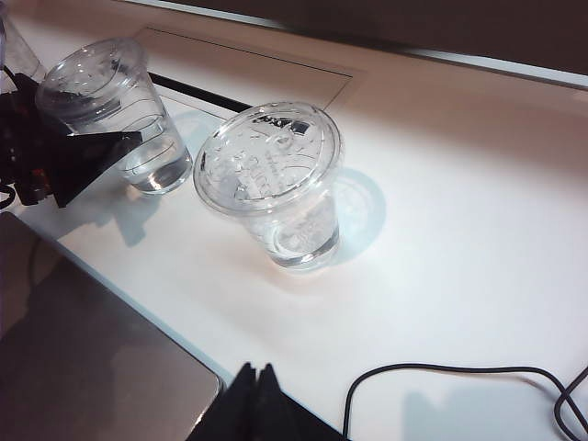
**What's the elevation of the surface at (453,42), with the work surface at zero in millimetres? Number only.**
30

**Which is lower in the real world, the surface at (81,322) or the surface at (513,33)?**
surface at (81,322)

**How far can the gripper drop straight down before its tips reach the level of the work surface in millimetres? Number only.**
188

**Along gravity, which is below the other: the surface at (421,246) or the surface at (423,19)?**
surface at (421,246)

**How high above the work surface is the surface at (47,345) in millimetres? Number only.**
20

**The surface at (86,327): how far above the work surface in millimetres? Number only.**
20

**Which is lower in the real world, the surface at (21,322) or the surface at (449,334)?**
surface at (449,334)

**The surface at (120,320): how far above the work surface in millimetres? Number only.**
20

